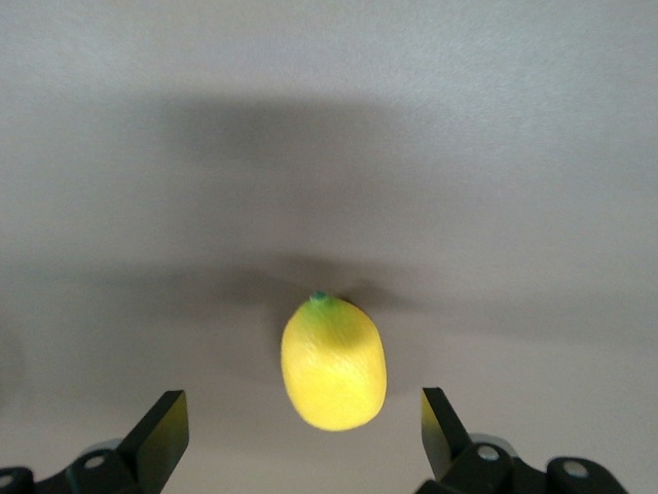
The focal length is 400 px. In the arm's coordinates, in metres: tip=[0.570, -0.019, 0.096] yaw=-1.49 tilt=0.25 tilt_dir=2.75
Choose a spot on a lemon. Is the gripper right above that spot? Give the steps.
Lemon: pixel (335, 361)
Going straight down, the gripper lands at: (321, 328)
Gap right in the picture ≈ 0.008 m
Gap up in the picture ≈ -0.016 m
Picture right, in the arm's axes = (cos(yaw), sin(yaw)) = (cos(-1.49), sin(-1.49)) = (0.081, -0.997)
Picture up, in the arm's axes = (-sin(yaw), cos(yaw)) = (0.997, 0.081)
Move = gap right × picture right + gap up × picture up = 0.008 × (0.081, -0.997) + (-0.016) × (0.997, 0.081) = (-0.015, -0.009) m
Target = tip + move = (0.570, -0.019) + (-0.015, -0.009) = (0.555, -0.028) m
Distance to move = √((-0.015)² + (-0.009)²) = 0.017 m
Lined up (within 0.02 m)? 0.017 < 0.02, so yes
